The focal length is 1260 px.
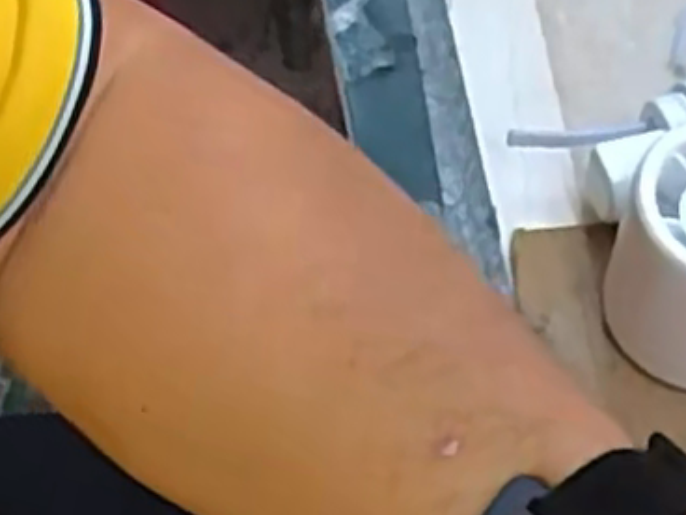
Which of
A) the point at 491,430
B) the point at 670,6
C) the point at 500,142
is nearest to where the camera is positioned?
the point at 491,430

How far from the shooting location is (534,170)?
0.403 meters

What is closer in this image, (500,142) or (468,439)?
(468,439)

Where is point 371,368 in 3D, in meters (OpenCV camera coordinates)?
(0.006, 0.024, 0.270)

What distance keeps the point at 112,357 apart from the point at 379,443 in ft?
0.235

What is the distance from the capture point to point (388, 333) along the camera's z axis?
270mm

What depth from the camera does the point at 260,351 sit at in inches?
11.21

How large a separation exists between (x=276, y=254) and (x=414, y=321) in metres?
0.034

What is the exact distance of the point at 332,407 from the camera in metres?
0.277

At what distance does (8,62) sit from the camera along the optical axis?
0.962 feet

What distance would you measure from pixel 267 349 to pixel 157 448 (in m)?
0.046

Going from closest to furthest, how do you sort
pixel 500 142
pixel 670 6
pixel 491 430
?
1. pixel 491 430
2. pixel 500 142
3. pixel 670 6

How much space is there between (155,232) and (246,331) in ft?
0.102

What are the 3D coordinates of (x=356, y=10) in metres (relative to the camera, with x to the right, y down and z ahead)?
(0.005, -0.088, 0.454)

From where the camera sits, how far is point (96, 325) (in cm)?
30.1

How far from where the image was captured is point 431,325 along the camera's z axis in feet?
0.889

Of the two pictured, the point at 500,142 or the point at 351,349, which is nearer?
the point at 351,349

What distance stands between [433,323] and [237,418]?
0.177ft

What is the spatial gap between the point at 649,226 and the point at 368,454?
10.3 centimetres

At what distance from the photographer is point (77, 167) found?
0.298 m

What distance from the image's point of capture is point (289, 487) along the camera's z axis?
0.289 m

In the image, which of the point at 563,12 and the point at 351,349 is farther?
the point at 563,12

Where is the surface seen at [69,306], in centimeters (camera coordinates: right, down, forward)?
(-6.5, 1.2, 30.2)
